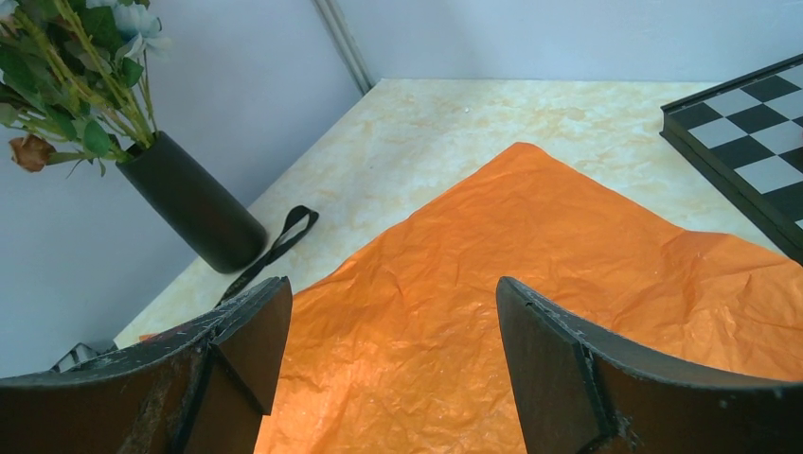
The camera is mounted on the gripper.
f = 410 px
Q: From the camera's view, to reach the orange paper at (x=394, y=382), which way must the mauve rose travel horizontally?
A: right
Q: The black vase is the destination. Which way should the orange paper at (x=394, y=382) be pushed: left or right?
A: left
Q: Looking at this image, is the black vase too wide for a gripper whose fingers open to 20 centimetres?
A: No.
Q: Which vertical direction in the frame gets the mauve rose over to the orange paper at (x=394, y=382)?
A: down
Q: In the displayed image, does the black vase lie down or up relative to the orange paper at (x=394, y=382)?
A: up
